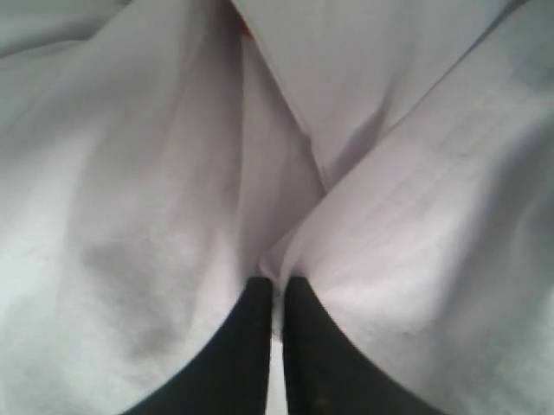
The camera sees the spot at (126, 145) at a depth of 133mm.
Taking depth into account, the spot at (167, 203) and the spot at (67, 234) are 34mm apart.
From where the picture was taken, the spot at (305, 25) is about 123mm away.
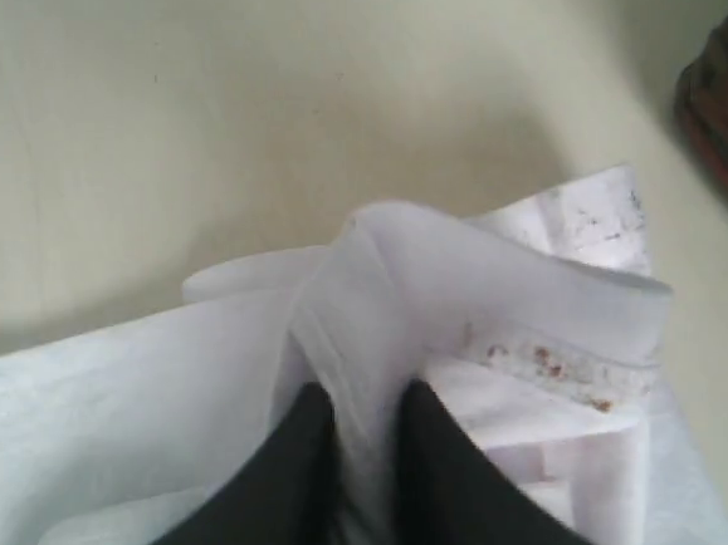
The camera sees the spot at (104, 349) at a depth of 181mm.
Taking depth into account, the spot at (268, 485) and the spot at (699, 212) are 187mm apart.
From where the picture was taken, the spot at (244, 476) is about 84mm away.
